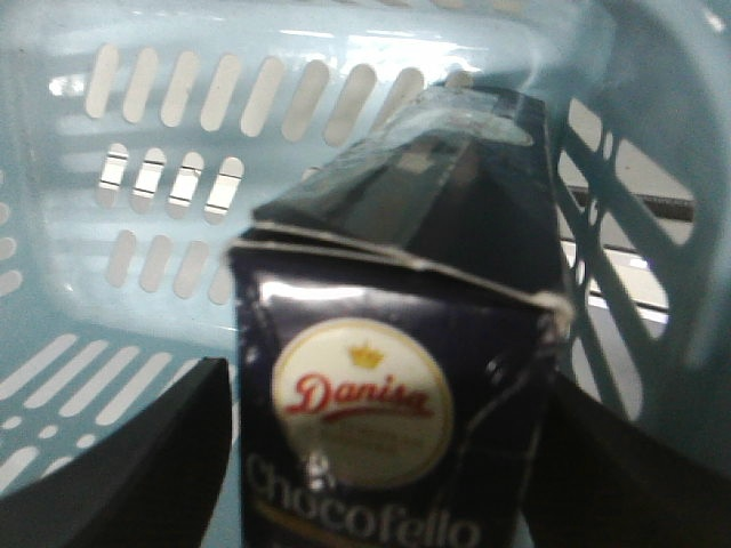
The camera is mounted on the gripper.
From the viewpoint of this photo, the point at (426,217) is 3 inches away.
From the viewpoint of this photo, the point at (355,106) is 8 inches away.
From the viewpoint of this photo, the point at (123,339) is 11 inches away.
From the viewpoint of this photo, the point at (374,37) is 8 inches away.
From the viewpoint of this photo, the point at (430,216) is 3 inches away.
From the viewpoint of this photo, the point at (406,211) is 3 inches away.
